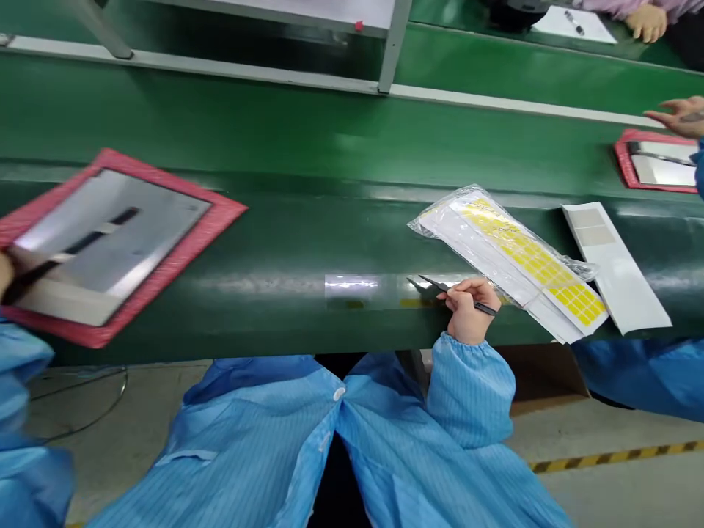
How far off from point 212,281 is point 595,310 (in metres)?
0.595

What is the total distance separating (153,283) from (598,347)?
0.908m

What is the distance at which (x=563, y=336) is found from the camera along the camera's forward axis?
1.099 feet

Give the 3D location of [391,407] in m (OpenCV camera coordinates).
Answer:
(0.065, 0.301, 0.365)

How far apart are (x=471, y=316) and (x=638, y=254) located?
43.7 centimetres

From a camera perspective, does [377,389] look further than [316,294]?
Yes

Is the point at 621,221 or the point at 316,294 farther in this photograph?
the point at 621,221

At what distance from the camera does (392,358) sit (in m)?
0.485

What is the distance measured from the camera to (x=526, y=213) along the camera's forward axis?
39.3cm

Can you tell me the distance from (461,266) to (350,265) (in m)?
0.183

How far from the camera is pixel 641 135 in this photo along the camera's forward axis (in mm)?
432

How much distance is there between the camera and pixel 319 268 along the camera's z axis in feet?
1.120

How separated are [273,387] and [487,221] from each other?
0.489 meters

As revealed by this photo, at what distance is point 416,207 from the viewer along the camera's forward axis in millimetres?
375

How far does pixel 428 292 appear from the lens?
0.342 metres

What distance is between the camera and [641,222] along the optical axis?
396 mm

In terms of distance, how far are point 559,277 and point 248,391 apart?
556 millimetres

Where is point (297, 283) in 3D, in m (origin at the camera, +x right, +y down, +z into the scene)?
(-0.078, 0.036, 0.340)

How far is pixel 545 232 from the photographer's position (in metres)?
0.391

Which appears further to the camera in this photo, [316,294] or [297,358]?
[297,358]

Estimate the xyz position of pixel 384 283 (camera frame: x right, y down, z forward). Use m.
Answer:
(0.051, 0.039, 0.343)
